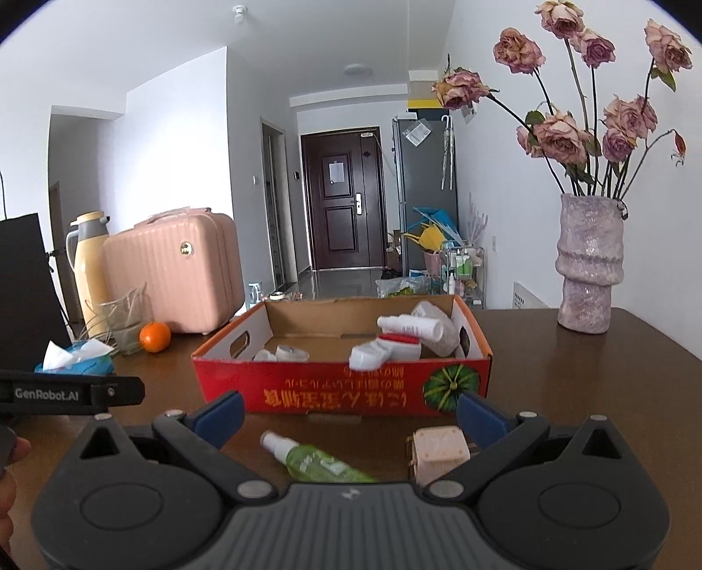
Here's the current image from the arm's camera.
What's the camera's distance to the green spray bottle near [316, 461], in centimeters? Digits only.

24.0

Report the depth value at the red cardboard box near [342, 388]. Report lengths in centimeters. Digits only.

32.7

What's the distance from my viewpoint to pixel [346, 124], in centimeters? Digits only.

419.1

Please estimate how far pixel [395, 58] lies from the red cardboard box near [342, 388]. Report lengths in centimeters. Digits only.

387.1

Say the depth of pixel [300, 425]. Report lengths in centimeters. Digits only.

33.5

ok so pixel [395, 58] and pixel [402, 420], which one is further away from the camera in this shot

pixel [395, 58]

How far back from the lens is pixel [102, 388], in centimeters? Digits only.

14.6

What's the distance between pixel [300, 425] and pixel [402, 420], in centimeters? Digits only.

10.9

